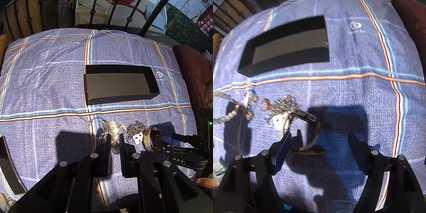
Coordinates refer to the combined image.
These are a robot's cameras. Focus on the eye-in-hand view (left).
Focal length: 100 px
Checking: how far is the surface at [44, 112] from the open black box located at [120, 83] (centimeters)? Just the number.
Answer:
22.5
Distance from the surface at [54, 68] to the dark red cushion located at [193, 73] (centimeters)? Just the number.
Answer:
54.0
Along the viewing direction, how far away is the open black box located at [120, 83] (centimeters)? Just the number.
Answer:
29.0
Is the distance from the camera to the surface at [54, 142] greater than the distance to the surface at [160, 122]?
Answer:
no
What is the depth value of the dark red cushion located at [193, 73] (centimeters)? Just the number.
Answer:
30.6
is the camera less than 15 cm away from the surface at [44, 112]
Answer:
no
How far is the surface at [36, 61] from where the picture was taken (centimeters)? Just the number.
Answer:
25.4
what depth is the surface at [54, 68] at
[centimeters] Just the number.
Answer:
25.8
